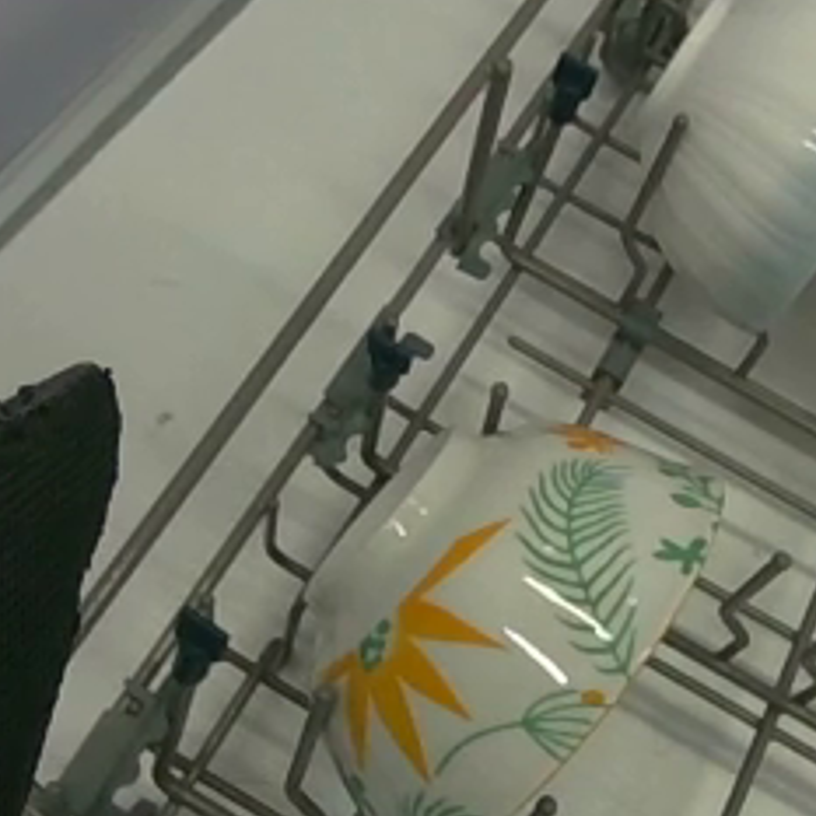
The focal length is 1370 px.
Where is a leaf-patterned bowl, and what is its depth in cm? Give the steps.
Pixel: (502, 593)
Edge pixels: (344, 780), (626, 446)
Apparent size = sqrt((626 - 344)^2 + (780 - 446)^2) = 437 px
Real size ≈ 9.2 cm
Depth = focal length * real size / apparent size = 1370 * 9.2 / 437 = 28.8 cm
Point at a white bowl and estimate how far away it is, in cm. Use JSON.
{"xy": [803, 78], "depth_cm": 36.8}
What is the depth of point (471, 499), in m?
0.29
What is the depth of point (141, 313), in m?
0.44
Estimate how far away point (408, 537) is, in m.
0.29
